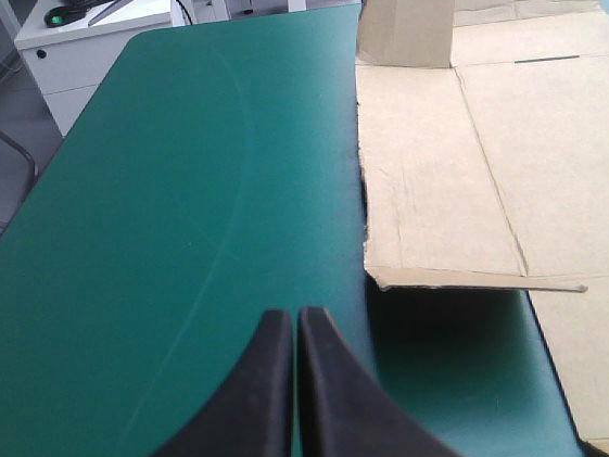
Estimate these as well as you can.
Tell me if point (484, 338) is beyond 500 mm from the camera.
no
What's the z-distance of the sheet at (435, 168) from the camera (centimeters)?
43.6 cm
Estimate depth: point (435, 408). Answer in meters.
0.288 m
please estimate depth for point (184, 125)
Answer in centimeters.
53.4 cm
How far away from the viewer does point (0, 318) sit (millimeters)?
369 mm
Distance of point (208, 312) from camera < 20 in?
yes
